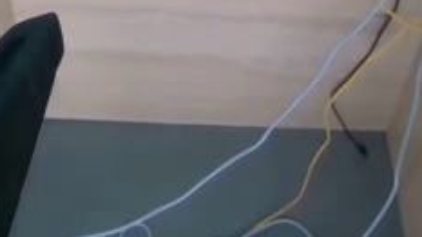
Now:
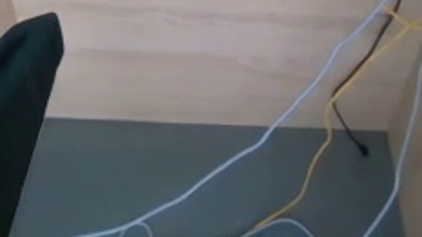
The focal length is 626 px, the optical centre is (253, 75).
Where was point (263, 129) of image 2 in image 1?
[262, 130]
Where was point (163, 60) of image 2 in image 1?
[163, 61]
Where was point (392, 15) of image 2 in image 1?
[390, 15]
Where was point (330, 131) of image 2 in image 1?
[329, 131]
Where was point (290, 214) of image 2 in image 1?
[289, 215]
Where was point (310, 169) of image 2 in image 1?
[310, 169]
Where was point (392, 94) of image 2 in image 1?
[391, 95]
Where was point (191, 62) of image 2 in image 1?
[190, 63]
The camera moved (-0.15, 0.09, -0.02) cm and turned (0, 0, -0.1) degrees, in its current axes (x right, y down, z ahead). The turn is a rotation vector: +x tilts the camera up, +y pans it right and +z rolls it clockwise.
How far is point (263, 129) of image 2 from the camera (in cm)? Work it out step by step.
Match in image 1: (262, 130)
Lens distortion: small
Without the rotation = (262, 130) rotated by (0, 0, 0.1) degrees = (262, 130)
Shift in x = 262 − 263 = -1 px, too small to triangulate
Estimated depth ≈ 128.3 cm
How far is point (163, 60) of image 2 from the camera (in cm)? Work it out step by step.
Match in image 1: (163, 61)
Lens distortion: small
Without the rotation = (163, 61) rotated by (0, 0, 0.1) degrees = (163, 61)
Shift in y = 61 − 60 = 1 px, too small to triangulate
Estimated depth ≈ 116.9 cm
